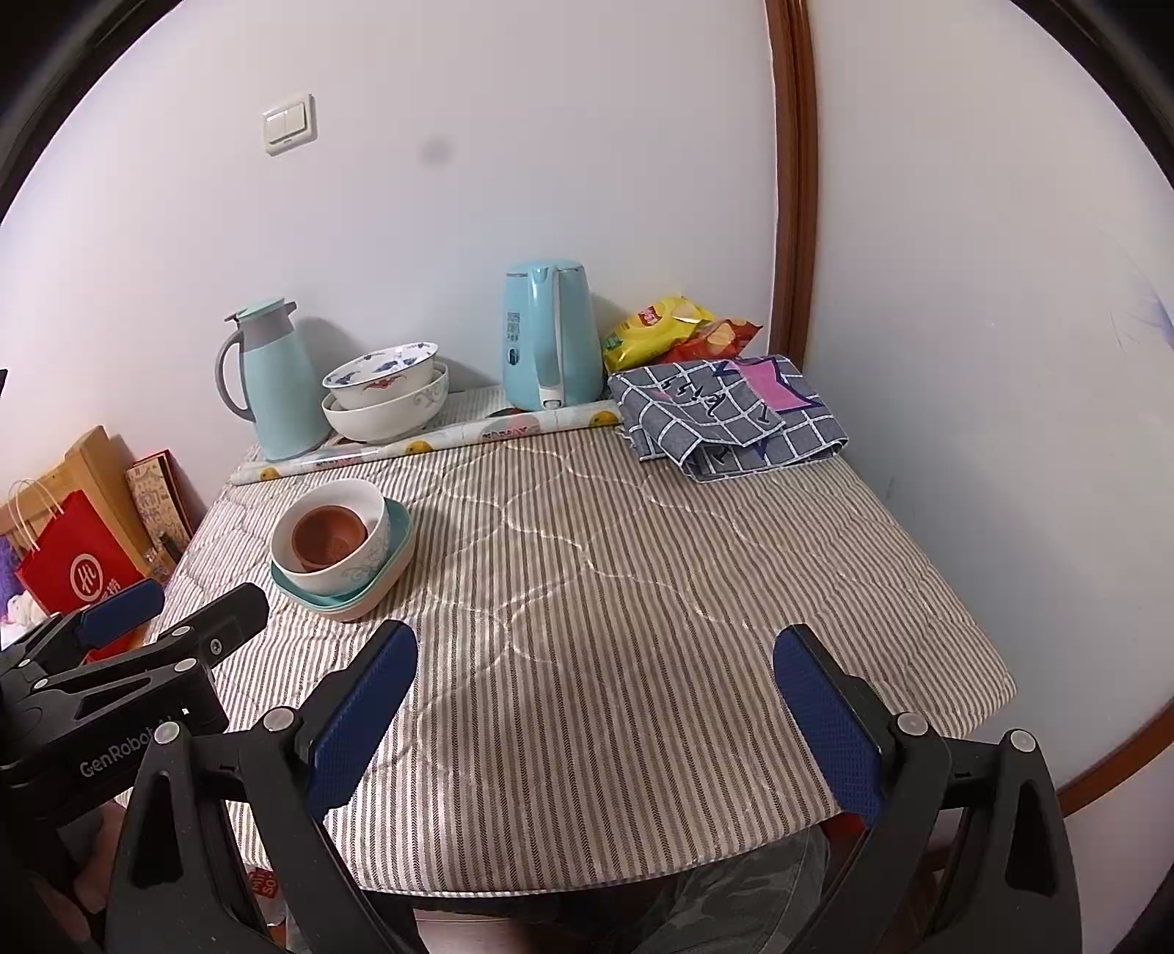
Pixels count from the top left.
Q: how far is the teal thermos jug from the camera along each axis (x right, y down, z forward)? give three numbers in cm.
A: [-47.2, -17.0, 51.1]
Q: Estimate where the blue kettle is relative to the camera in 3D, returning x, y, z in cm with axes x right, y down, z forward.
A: [-5.3, -19.3, 50.4]
